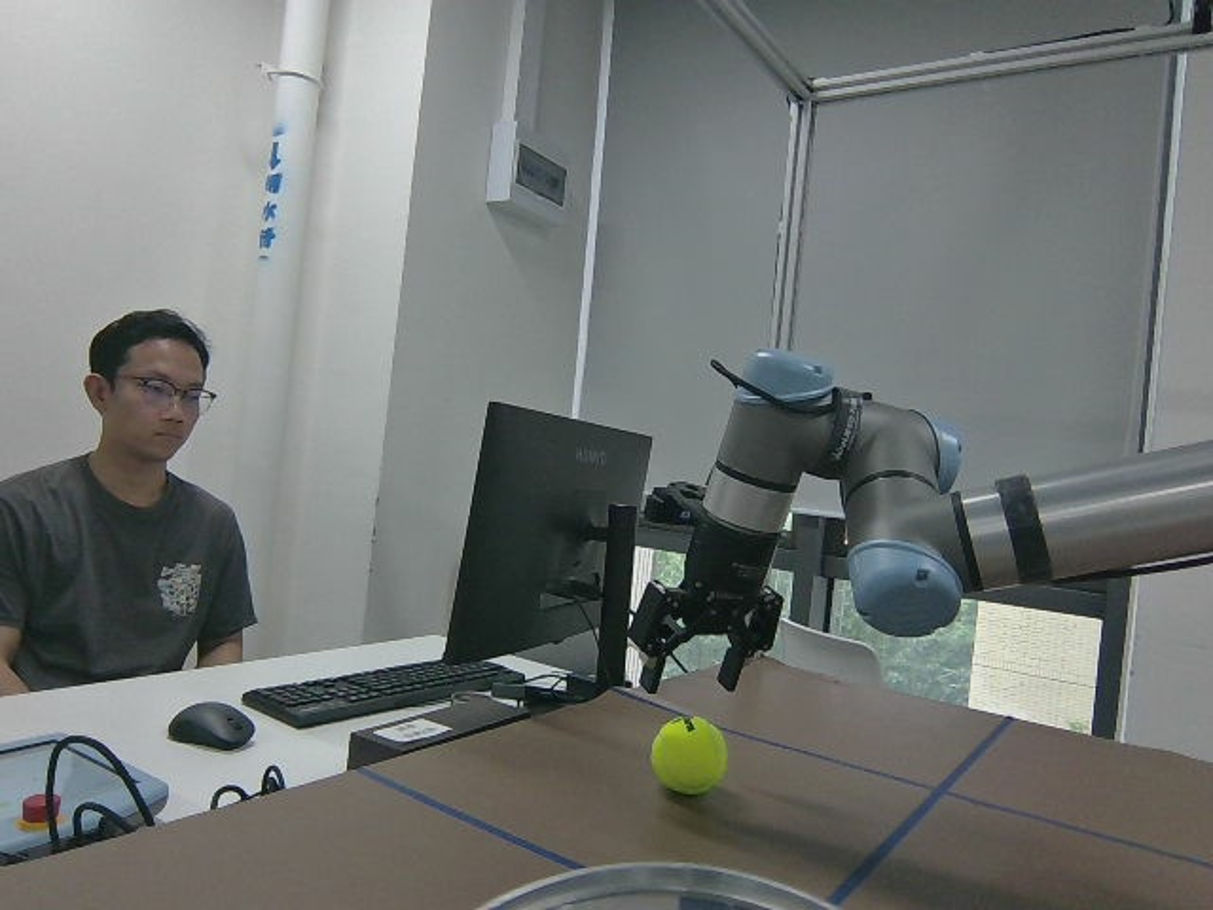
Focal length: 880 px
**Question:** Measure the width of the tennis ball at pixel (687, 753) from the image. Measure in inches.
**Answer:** approximately 2.6in

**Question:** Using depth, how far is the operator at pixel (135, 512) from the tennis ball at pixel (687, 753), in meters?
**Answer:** approximately 1.202m

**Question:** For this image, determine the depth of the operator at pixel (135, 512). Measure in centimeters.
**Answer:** approximately 154.9cm

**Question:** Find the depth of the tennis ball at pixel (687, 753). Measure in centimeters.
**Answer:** approximately 77.1cm

